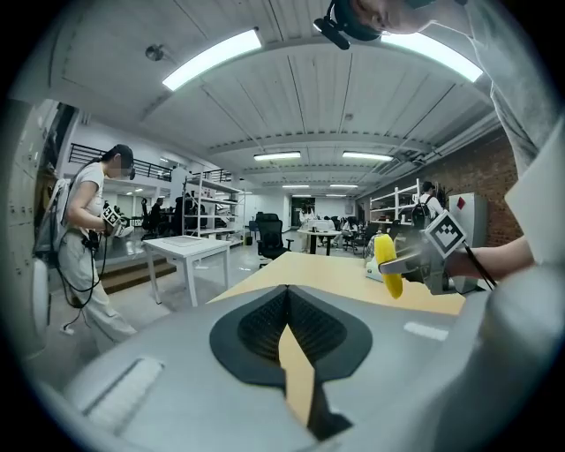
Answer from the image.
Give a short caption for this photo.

People using hand-held grippers in a large open workspace

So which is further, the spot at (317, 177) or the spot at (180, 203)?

It would be the spot at (317, 177).

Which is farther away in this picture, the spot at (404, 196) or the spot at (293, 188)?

The spot at (293, 188), by depth.

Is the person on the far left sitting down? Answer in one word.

No

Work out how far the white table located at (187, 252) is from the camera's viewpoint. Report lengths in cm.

About 87 cm from the camera.

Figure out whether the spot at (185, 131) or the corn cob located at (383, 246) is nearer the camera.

That would be the corn cob located at (383, 246).

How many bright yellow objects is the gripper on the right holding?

It is holding one bright yellow object.

